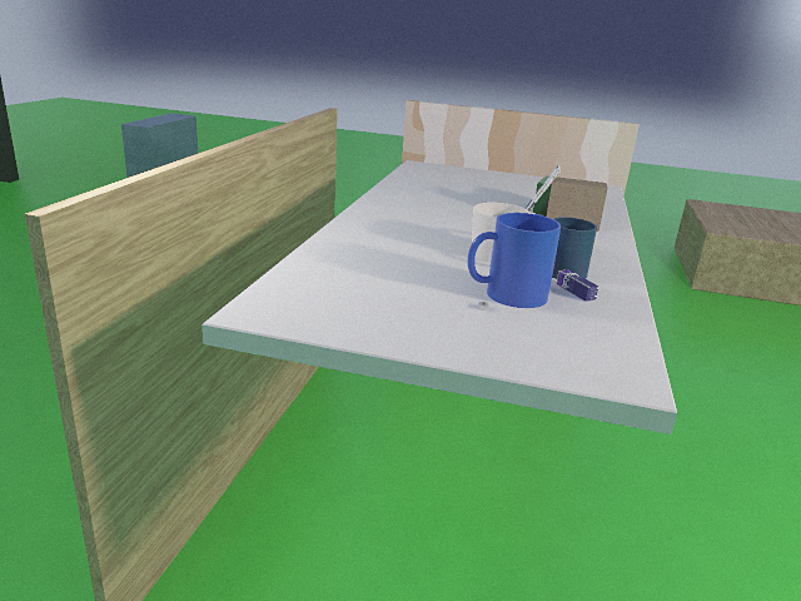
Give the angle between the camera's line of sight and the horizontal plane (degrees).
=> 24 deg
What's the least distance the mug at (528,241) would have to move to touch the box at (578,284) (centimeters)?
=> 4 cm
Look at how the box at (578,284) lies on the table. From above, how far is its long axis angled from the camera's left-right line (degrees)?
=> 64 deg
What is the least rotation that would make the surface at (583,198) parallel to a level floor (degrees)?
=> 90 deg
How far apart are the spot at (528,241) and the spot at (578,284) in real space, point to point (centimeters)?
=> 13 cm
